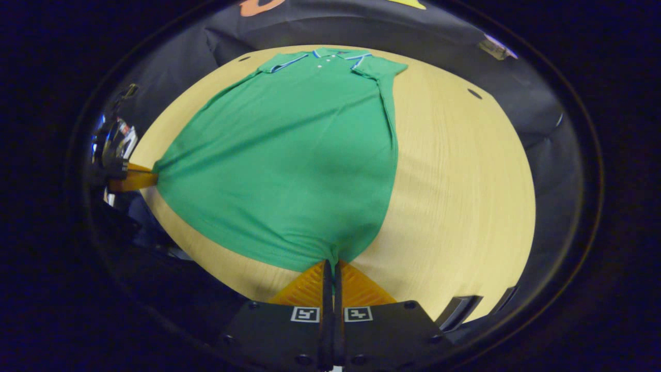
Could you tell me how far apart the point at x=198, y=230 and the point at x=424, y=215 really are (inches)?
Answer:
10.1 inches
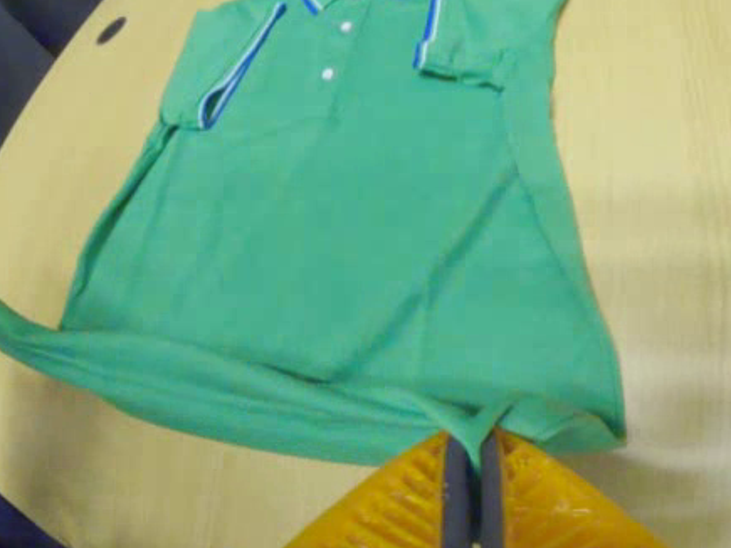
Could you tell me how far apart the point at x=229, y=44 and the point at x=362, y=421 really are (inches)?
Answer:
15.5 inches
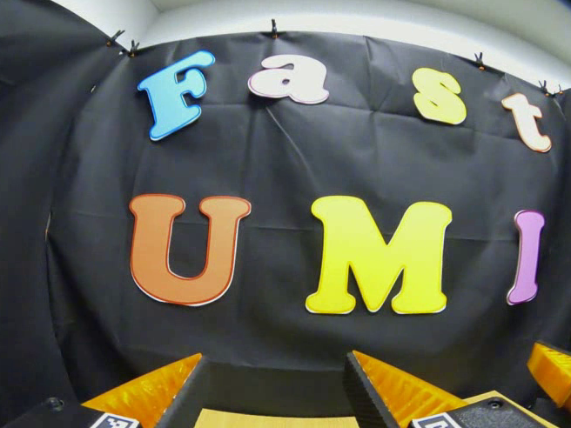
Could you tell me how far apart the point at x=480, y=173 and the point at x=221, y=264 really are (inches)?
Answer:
27.9 inches
